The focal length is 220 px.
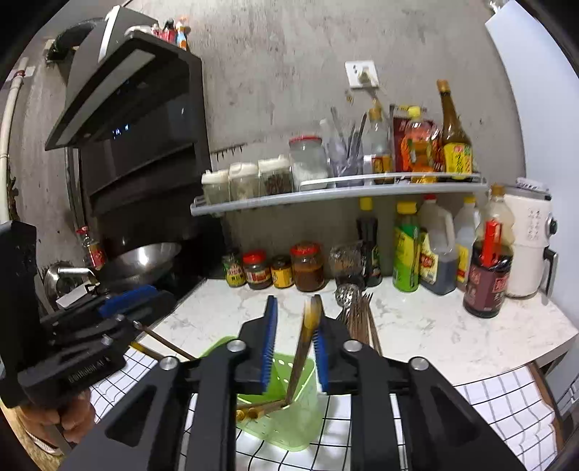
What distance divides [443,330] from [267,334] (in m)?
0.47

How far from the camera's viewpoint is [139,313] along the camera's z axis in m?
0.12

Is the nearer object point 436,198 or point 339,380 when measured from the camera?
point 339,380

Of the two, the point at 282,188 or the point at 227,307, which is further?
the point at 227,307

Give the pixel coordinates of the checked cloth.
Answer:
(499, 409)

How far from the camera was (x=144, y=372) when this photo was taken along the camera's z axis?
0.36 meters

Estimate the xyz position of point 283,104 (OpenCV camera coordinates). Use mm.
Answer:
(-26, -417, 554)

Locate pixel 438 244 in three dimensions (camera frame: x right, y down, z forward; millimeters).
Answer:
(375, -7, 483)

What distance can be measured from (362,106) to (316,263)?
0.47 m

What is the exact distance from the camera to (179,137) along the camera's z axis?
0.60 metres

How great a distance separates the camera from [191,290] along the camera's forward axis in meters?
0.74

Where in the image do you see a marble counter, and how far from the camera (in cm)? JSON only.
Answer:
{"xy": [434, 326], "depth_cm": 39.6}

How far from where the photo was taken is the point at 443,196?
0.49m

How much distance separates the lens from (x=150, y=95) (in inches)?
21.57

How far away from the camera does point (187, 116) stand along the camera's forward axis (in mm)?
566

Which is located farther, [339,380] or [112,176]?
[112,176]

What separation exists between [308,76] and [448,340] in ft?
2.47

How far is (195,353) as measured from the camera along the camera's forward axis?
0.43 m

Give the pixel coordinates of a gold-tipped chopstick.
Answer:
(306, 348)

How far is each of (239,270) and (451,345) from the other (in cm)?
63.6
